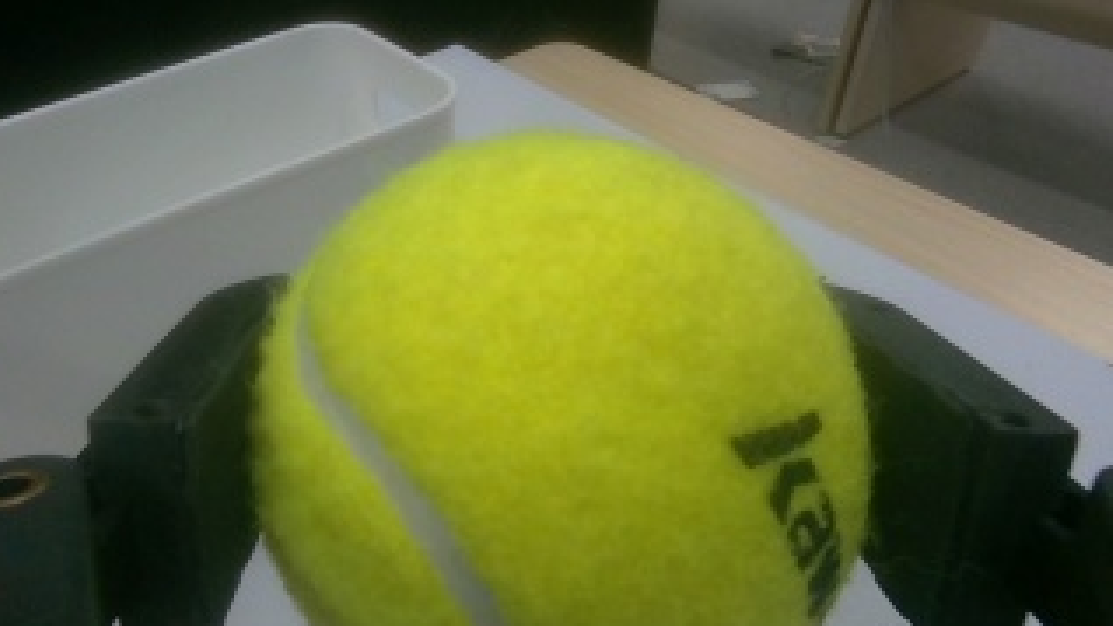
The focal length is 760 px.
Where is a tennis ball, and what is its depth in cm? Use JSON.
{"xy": [565, 456], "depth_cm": 5.9}
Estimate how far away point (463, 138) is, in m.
0.43
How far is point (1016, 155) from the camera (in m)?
1.63
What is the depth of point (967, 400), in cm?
7.0
